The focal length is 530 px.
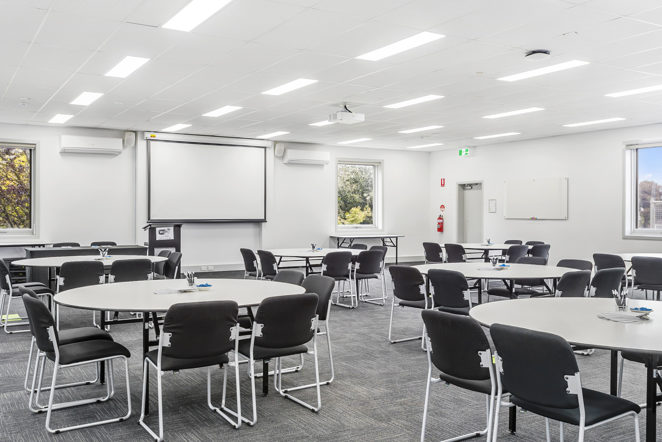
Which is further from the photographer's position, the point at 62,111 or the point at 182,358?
the point at 62,111

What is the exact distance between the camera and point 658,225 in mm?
9891

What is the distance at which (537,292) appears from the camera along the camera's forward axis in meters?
6.01

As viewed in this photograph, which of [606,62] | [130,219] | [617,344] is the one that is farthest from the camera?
[130,219]

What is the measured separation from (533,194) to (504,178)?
0.95 metres

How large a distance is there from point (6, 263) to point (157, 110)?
361cm

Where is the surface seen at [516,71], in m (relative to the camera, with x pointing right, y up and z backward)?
(2.15, 1.73, -6.20)

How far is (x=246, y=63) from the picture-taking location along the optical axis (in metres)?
5.91

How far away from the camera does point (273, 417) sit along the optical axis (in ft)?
11.4

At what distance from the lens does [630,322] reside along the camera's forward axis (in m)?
2.78

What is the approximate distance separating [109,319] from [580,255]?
8959mm

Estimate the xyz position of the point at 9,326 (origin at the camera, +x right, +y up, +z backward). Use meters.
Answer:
(-3.79, -1.25, -6.30)

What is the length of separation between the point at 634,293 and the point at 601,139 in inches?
129

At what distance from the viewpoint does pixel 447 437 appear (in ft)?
10.4

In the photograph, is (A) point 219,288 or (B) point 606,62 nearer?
(A) point 219,288

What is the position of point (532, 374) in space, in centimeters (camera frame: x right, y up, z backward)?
(85, -64, -225)

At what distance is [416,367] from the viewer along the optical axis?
4.65 metres

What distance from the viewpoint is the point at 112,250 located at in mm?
8281

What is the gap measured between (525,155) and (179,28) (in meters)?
9.28

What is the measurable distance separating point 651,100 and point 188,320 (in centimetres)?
757

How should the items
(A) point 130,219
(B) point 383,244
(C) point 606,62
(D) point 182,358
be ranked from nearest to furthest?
(D) point 182,358 → (C) point 606,62 → (A) point 130,219 → (B) point 383,244

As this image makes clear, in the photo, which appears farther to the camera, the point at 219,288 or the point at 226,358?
the point at 219,288

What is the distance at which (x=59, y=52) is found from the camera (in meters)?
5.52
